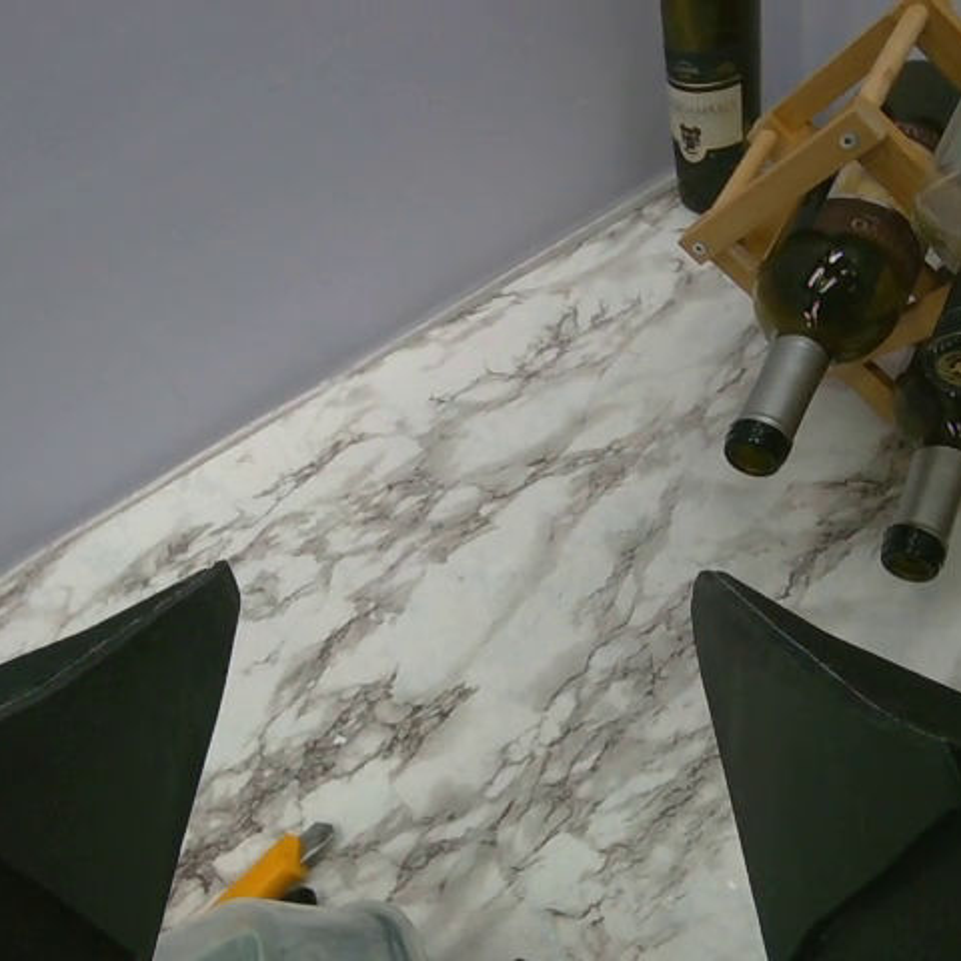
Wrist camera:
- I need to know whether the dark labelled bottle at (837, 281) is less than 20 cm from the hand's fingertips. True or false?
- False
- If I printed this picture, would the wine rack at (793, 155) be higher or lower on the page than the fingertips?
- In the picture, the wine rack at (793, 155) appears higher than the fingertips.
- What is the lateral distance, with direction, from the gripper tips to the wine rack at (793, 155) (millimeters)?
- Approximately 149 mm right.
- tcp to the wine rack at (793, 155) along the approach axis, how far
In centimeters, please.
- Close to 28.3 cm.
